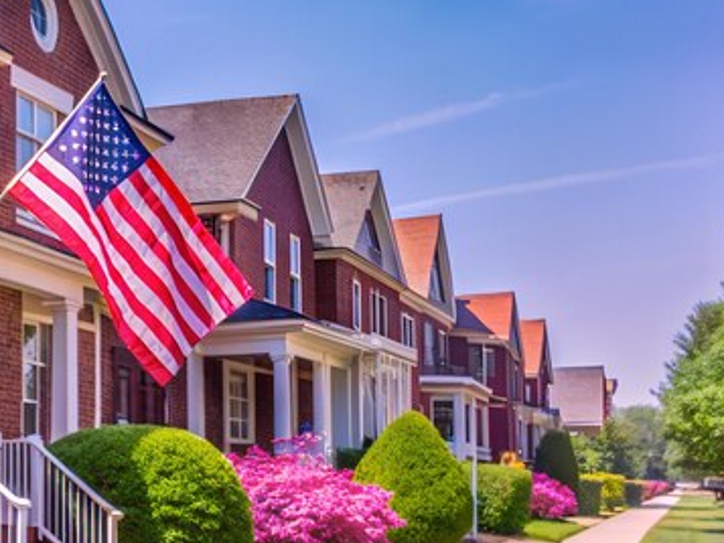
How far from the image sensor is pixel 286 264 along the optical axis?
31.8m

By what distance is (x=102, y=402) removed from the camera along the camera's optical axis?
22291mm

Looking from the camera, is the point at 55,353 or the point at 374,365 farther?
the point at 374,365

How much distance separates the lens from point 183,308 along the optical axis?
14488 millimetres

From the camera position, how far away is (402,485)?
26337 mm

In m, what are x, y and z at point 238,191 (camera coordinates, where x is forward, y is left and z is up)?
(28.16, 2.44, 1.58)

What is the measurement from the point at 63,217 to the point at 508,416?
5502cm

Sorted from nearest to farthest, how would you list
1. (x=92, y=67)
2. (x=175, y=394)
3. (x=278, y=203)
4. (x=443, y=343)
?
(x=92, y=67)
(x=175, y=394)
(x=278, y=203)
(x=443, y=343)

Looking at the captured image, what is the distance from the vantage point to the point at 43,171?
43.9 feet

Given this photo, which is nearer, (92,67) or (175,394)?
(92,67)

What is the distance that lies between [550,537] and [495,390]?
29.0 m

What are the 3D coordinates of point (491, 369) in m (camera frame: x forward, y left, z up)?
(65.88, -5.90, -4.49)

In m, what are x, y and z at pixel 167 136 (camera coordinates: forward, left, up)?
(22.59, 3.09, 2.15)

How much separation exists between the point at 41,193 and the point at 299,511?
689 cm

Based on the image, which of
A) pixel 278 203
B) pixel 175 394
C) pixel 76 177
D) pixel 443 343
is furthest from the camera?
pixel 443 343

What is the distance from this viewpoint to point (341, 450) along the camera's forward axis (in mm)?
31205

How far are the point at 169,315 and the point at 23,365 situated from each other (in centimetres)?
505

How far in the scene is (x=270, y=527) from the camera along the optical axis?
1837 cm

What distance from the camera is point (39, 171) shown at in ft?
43.8

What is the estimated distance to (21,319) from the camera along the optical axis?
18.2m

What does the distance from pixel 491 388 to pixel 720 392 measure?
37.5 meters

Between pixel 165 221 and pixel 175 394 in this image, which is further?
pixel 175 394

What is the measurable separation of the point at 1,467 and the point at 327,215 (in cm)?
1898
